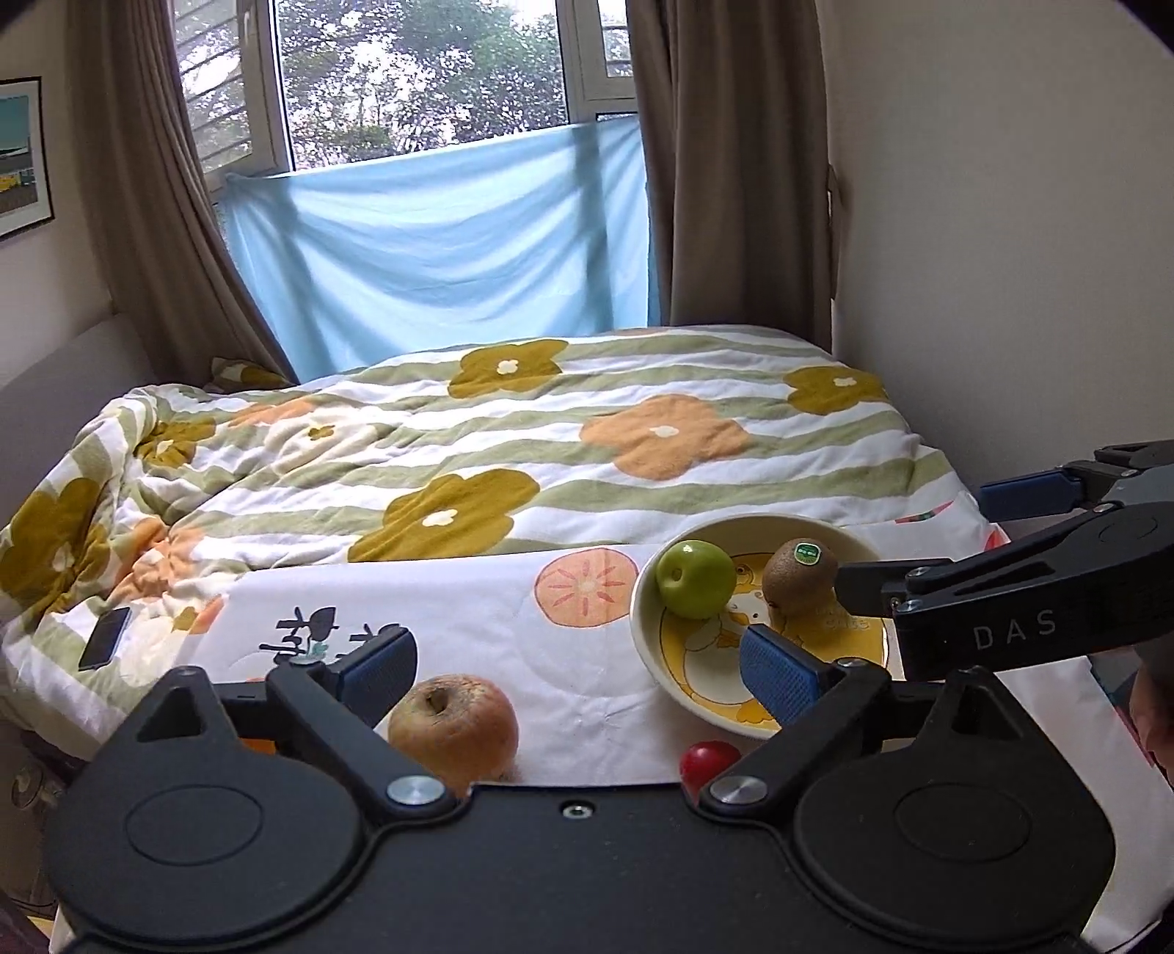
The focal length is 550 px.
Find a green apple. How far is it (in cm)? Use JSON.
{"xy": [695, 571], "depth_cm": 34.8}
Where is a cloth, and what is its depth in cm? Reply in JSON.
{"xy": [731, 100], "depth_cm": 106.0}
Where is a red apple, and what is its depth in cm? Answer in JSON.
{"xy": [454, 723], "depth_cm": 26.2}
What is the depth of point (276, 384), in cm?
151.6
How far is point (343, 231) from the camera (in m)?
1.379
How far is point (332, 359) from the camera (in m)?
1.604
